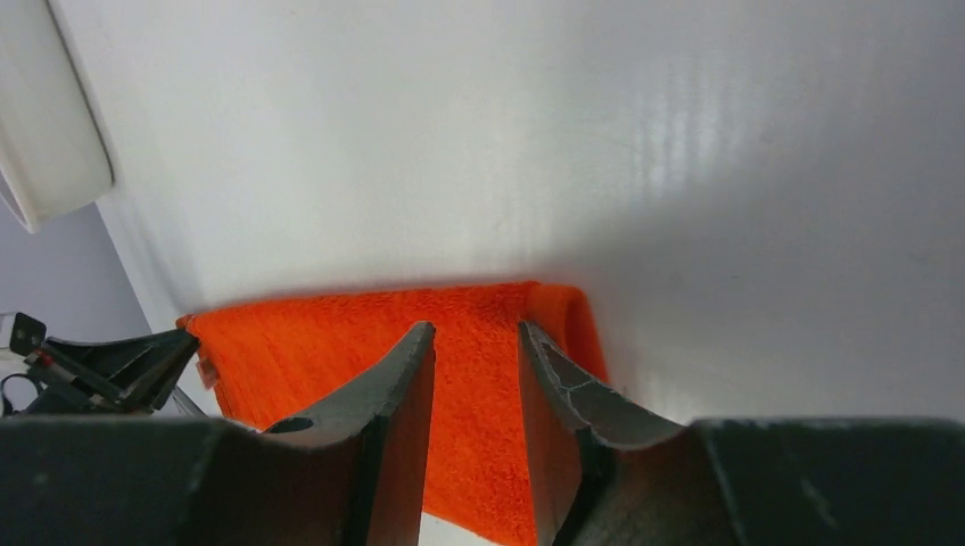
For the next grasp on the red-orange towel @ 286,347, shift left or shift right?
My answer: left.
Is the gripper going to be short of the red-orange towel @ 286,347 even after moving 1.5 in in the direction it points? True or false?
true
